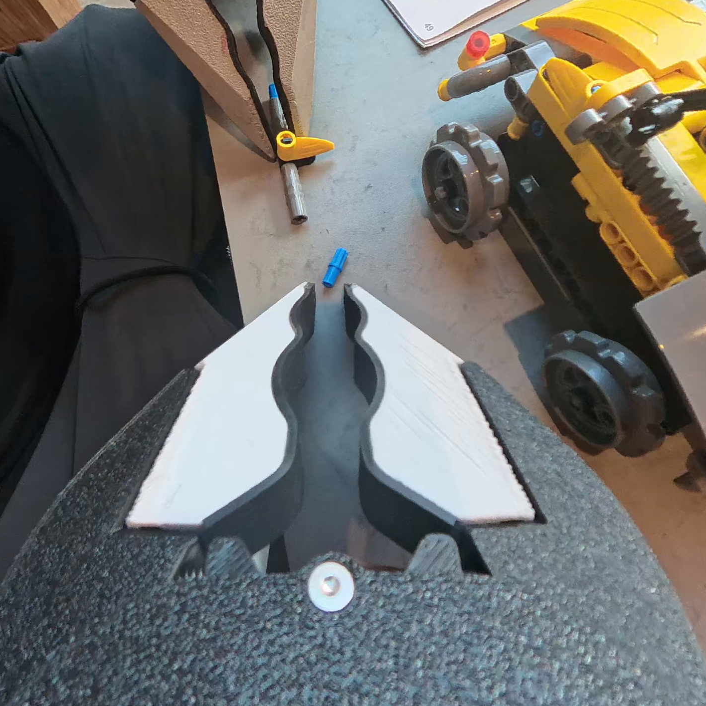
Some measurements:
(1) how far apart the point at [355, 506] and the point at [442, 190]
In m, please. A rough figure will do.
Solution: 0.11 metres
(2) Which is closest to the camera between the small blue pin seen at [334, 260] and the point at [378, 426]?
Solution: the point at [378, 426]
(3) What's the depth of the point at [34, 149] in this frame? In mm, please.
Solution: 267 millimetres
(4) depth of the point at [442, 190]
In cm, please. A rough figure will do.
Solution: 14 centimetres
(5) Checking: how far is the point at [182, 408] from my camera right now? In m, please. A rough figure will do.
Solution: 0.08 metres
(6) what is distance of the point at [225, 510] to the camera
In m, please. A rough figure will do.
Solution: 0.07 metres
